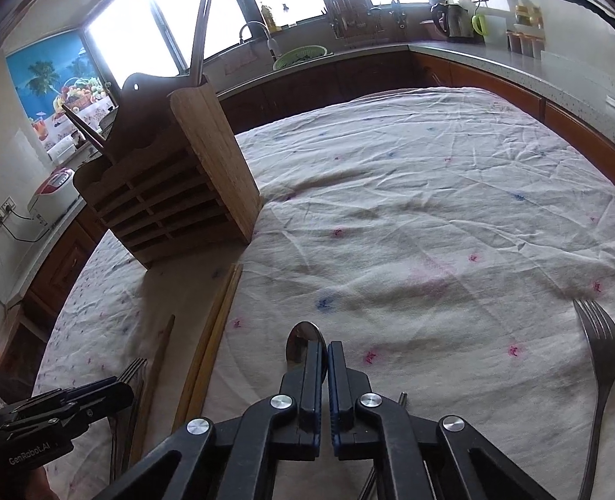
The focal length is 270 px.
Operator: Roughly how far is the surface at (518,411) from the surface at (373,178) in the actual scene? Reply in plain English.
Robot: The estimated distance from the surface at (373,178) to the surface at (518,411) is 8 inches.
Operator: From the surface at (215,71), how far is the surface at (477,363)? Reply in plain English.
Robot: The Euclidean distance from the surface at (215,71) to the surface at (477,363) measures 80 inches.
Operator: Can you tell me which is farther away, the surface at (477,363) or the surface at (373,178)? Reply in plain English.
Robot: Of the surface at (477,363) and the surface at (373,178), the one sitting further away is the surface at (373,178).
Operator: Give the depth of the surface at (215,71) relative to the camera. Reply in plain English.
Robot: The surface at (215,71) is at a depth of 59 inches.
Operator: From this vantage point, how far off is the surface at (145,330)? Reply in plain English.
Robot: In this image, the depth of the surface at (145,330) is roughly 8 inches.
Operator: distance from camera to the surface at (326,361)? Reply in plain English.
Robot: The surface at (326,361) appears at a camera distance of 4 inches.
